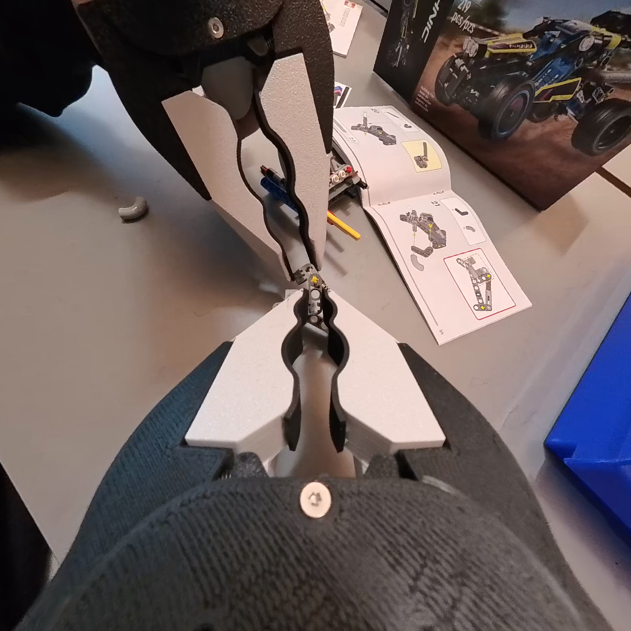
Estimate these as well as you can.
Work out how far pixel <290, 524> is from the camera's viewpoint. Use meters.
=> 0.046 m
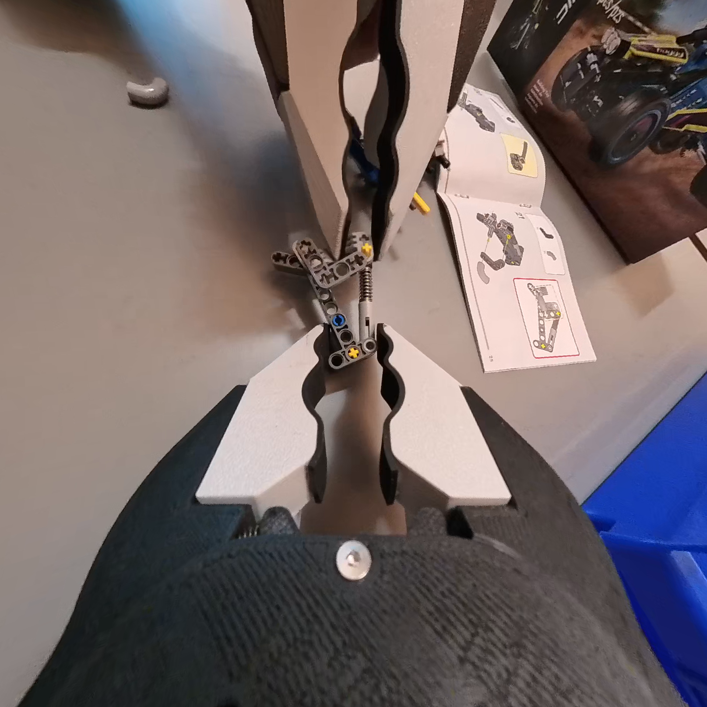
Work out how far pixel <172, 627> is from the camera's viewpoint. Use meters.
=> 0.042 m
